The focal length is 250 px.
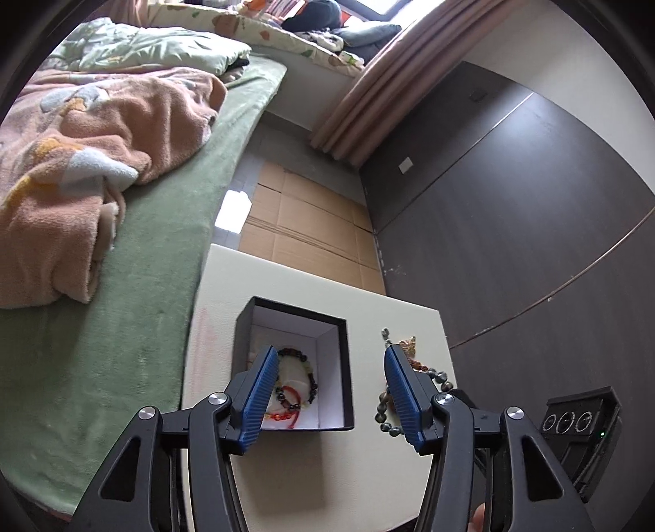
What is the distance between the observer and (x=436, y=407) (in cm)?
7.4

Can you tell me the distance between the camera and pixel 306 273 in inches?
13.69

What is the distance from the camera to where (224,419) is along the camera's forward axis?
7.1cm

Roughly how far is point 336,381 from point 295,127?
5.539 ft

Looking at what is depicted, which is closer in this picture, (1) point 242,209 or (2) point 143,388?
(2) point 143,388

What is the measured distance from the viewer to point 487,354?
2.187 ft

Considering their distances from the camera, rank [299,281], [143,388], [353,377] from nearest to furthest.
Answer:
[143,388] → [353,377] → [299,281]

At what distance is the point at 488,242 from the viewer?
2.508 feet

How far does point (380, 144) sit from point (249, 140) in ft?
2.926

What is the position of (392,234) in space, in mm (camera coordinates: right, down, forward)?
(324, -255, 1247)

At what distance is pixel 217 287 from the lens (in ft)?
0.857

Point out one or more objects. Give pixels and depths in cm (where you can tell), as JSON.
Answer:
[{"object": "cream worktop", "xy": [310, 470], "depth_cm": 21.1}, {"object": "dark beaded bracelet", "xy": [305, 382]}, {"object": "black box", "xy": [346, 368], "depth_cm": 24.1}, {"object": "red cord bracelet", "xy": [288, 413]}, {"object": "bed", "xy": [135, 327], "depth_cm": 18.7}, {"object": "peach blanket", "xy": [82, 163]}]

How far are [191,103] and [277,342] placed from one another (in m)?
0.414

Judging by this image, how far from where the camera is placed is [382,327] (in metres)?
0.381

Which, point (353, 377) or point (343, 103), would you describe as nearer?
point (353, 377)

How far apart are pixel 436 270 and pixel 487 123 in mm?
753

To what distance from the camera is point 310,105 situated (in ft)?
4.359

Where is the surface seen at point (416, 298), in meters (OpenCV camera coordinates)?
(0.359, 0.060, 1.004)
